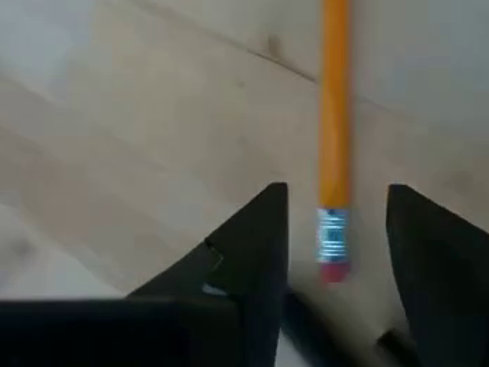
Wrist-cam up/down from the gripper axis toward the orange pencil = up
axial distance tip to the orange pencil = 2.9 cm
